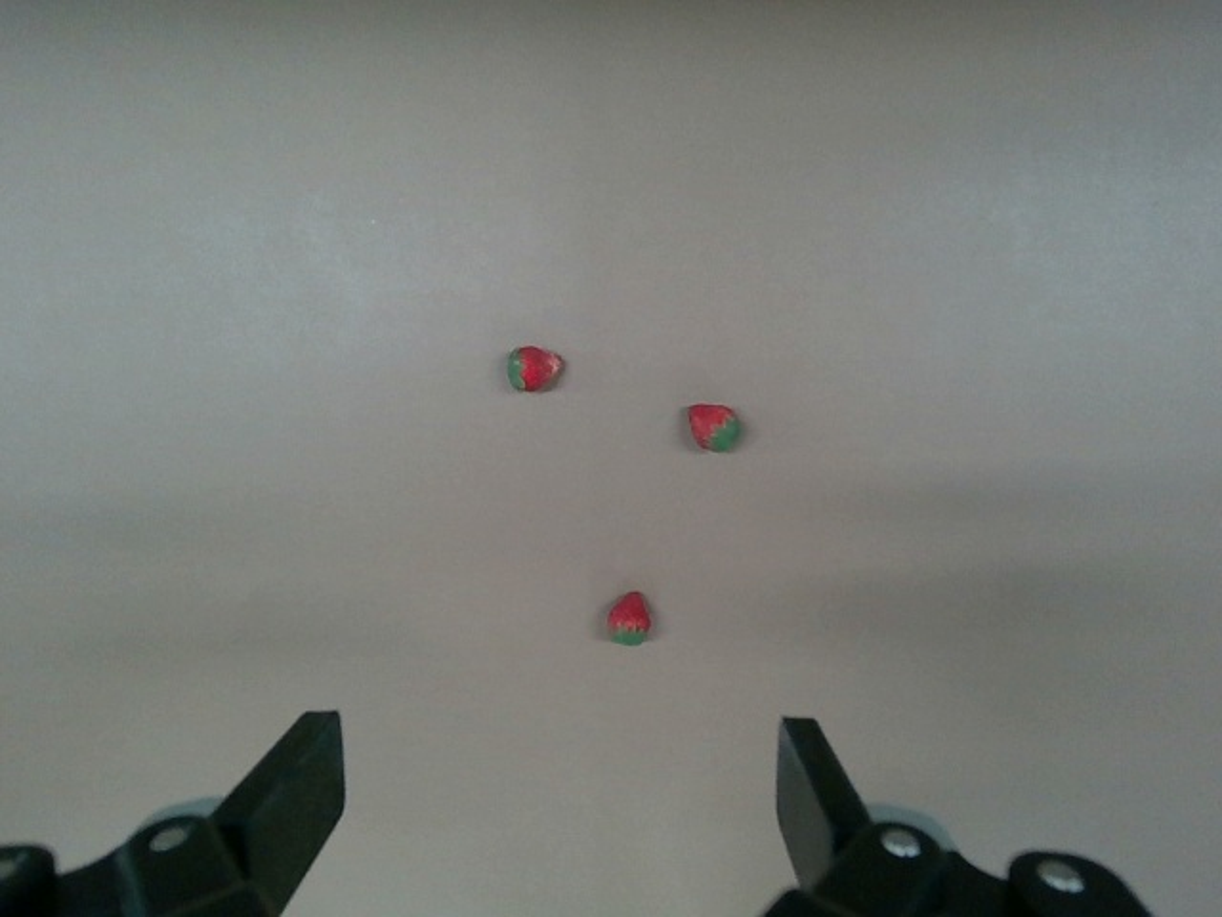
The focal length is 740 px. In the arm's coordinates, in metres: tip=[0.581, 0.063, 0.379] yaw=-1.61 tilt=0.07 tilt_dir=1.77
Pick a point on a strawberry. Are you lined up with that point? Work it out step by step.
Strawberry: at (537, 367)
Spot straight below the gripper: (630, 474)
Offset right in the picture ≈ -0.063 m
Offset up in the picture ≈ 0.078 m
Picture right, in the arm's axes = (cos(yaw), sin(yaw)) = (cos(-1.61), sin(-1.61)) = (-0.039, -0.999)
Picture up, in the arm's axes = (-sin(yaw), cos(yaw)) = (0.999, -0.039)
Move = offset right × picture right + offset up × picture up = -0.063 × (-0.039, -0.999) + 0.078 × (0.999, -0.039) = (0.080, 0.060) m
New position = tip + move = (0.581, 0.063) + (0.080, 0.060) = (0.661, 0.123) m
Distance to move = √(0.080² + 0.060²) = 0.100 m
Lined up (within 0.02 m)? 0.100 ≥ 0.02, so no
